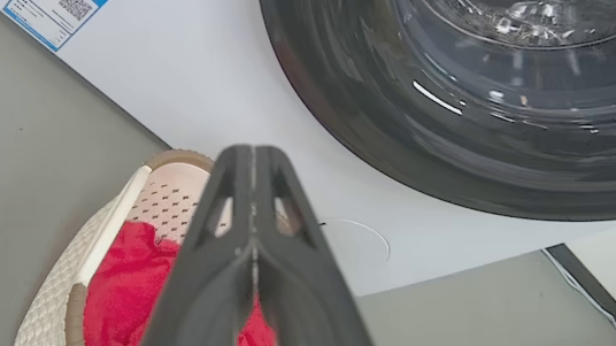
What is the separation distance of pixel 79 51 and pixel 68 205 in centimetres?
15.2

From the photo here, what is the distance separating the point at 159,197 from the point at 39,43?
22.0cm

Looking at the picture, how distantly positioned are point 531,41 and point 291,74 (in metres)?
0.206

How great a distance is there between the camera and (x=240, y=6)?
1.503ft

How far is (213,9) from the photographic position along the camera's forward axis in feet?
1.532

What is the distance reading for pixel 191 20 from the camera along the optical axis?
0.479 metres

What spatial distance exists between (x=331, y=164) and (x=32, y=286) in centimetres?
30.5

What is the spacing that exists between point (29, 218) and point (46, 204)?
0.071ft

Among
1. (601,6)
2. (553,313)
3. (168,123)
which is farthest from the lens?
(553,313)

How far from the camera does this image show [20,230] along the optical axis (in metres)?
0.489

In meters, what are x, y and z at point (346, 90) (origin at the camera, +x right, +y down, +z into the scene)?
(0.031, -0.071, 0.477)

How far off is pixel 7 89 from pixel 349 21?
34.1 centimetres

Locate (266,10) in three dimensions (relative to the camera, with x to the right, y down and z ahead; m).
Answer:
(-0.034, -0.127, 0.428)

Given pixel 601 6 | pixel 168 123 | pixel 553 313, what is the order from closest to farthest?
pixel 601 6 < pixel 168 123 < pixel 553 313

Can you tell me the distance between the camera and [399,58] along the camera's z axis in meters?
0.463

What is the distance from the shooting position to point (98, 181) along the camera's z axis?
0.565 metres

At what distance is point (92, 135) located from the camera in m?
0.576

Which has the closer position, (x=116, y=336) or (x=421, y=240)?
(x=116, y=336)

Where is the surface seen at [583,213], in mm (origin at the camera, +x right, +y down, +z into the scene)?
(243, 34, 531)

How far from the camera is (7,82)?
20.52 inches

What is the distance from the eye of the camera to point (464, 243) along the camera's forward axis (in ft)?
2.182

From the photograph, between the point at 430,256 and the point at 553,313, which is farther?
the point at 553,313
